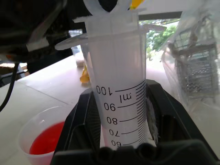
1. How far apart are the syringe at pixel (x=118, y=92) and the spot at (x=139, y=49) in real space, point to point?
approx 25 mm
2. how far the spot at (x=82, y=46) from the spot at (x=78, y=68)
About 616 mm apart.
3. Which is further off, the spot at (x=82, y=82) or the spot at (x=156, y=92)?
That would be the spot at (x=82, y=82).
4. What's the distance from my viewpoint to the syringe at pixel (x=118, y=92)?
Estimated at 72 mm.
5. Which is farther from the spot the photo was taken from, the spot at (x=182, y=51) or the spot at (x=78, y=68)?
That would be the spot at (x=78, y=68).
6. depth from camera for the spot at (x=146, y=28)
About 69 mm.
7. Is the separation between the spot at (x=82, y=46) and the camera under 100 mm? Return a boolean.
True
